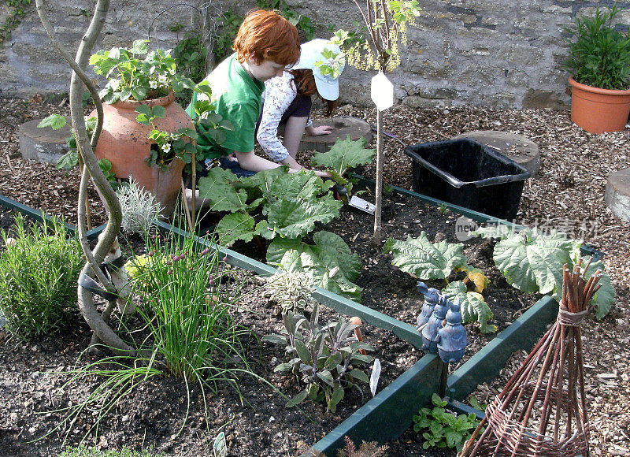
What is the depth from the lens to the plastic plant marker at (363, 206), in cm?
339.8
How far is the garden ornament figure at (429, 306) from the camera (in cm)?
213.1
